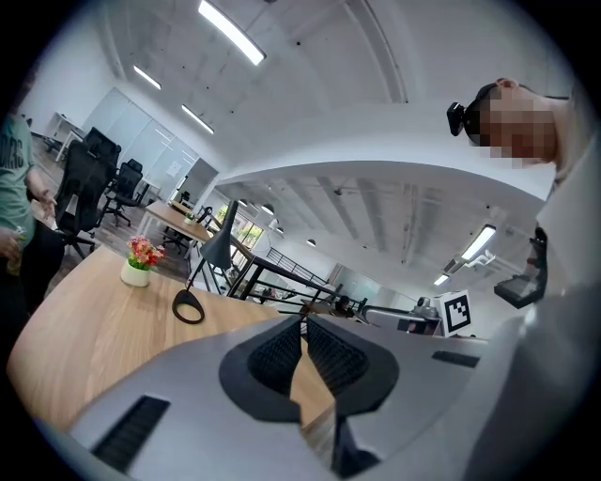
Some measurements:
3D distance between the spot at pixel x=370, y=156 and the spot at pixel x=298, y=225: 5.4 m
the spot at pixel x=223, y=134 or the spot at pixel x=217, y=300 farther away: the spot at pixel x=223, y=134
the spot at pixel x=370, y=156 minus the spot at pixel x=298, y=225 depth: -5.3 m
